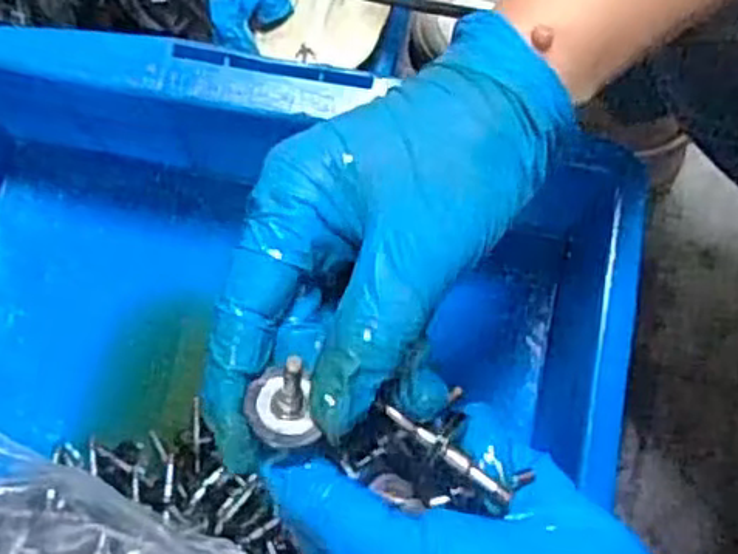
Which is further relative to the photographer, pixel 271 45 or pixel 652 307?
pixel 652 307

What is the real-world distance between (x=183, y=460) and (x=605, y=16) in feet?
1.111

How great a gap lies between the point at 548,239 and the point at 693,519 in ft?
1.178

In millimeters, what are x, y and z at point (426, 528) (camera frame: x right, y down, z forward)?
(16, 71, 265)

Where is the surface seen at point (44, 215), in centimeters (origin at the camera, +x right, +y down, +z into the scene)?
(-18.2, -3.4, 52.8)

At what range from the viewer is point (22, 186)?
522 millimetres

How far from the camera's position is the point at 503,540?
26.9 cm

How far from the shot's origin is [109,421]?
1.734ft

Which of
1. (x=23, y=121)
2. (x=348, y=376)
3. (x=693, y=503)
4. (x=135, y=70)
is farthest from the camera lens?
(x=693, y=503)

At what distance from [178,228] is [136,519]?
0.575 feet

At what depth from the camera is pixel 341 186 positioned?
0.259 m

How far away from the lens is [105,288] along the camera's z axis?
0.537 meters

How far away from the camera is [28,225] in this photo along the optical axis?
526mm

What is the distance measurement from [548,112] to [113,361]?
34.6 centimetres

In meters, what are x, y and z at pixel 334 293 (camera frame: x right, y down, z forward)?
(-0.010, 0.005, 0.279)

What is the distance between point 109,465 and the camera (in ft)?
1.667

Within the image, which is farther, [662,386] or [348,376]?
[662,386]

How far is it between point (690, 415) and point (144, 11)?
50.8 centimetres

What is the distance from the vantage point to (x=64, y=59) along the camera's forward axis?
1.437 ft

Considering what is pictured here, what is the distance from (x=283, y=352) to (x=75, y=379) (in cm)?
30.1

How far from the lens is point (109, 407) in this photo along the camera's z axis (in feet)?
1.739

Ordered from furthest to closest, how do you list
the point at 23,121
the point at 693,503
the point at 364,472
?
the point at 693,503 > the point at 23,121 > the point at 364,472

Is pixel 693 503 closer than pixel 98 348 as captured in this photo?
No
